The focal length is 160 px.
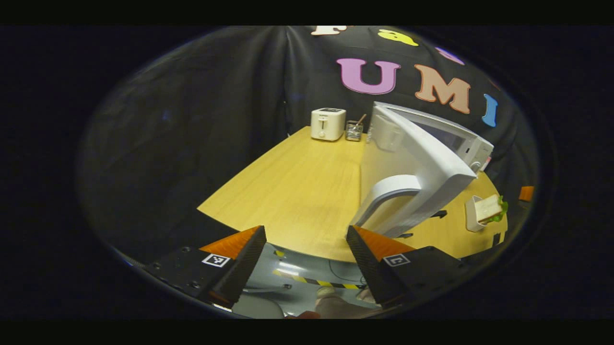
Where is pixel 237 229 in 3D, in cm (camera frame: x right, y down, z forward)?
(-13.7, 12.2, 26.3)

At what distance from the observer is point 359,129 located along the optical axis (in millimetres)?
665

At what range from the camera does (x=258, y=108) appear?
64.0cm

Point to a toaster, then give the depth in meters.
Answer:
(327, 123), 0.588 meters

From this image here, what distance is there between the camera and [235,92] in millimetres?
465

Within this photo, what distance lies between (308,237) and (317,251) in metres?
0.036

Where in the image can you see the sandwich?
(488, 210)

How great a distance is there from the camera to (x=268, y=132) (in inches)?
31.68

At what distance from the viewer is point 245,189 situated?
36.9 centimetres

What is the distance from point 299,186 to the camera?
1.277ft

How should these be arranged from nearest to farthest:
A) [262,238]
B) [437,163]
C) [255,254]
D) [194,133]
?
[437,163], [255,254], [262,238], [194,133]

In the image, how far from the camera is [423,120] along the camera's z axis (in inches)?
12.08

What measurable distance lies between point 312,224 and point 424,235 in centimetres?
26.3

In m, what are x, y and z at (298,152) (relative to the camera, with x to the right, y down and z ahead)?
(-0.031, -0.093, 0.556)

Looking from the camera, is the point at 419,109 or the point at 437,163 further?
the point at 419,109

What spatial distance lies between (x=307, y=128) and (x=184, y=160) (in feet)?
2.123

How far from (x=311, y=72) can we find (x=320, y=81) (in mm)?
80

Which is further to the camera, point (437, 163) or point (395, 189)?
point (395, 189)

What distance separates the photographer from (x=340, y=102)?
71.5 centimetres
